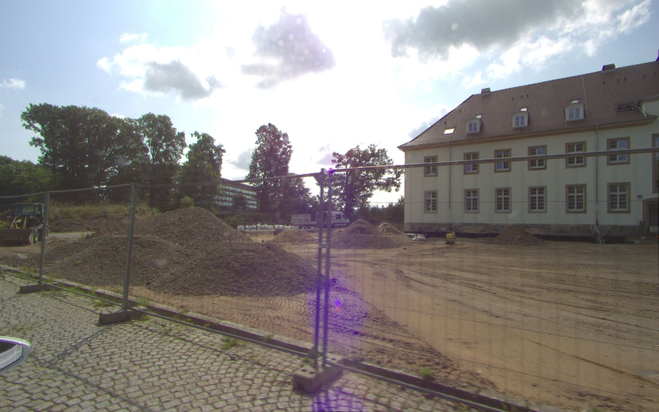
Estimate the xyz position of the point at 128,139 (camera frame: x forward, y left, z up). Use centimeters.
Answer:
(7878, 4709, 1623)

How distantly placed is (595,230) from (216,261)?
33277 mm

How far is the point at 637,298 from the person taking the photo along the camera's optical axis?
8736mm

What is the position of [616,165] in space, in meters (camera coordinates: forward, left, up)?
(28.86, -24.59, 3.83)

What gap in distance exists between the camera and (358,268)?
13.3 meters

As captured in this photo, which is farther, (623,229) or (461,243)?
(623,229)

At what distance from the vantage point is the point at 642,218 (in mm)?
27897

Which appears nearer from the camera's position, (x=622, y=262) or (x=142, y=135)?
(x=622, y=262)

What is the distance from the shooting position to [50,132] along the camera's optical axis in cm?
7853

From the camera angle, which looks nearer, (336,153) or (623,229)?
(623,229)

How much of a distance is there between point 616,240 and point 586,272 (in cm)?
2192

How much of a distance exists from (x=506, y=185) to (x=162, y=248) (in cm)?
3248

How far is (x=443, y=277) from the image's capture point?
37.2 feet

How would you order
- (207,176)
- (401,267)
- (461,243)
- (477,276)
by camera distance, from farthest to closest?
(207,176), (461,243), (401,267), (477,276)

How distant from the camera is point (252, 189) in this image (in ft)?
258

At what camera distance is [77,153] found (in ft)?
248

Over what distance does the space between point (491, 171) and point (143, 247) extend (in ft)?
108

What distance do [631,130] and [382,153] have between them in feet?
167

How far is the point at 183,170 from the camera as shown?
244ft

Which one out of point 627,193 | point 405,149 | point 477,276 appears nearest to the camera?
point 477,276

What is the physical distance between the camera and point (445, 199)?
121 feet

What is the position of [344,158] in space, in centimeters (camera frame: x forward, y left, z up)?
(7725, -338, 1184)

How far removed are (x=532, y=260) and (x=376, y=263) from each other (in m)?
8.25
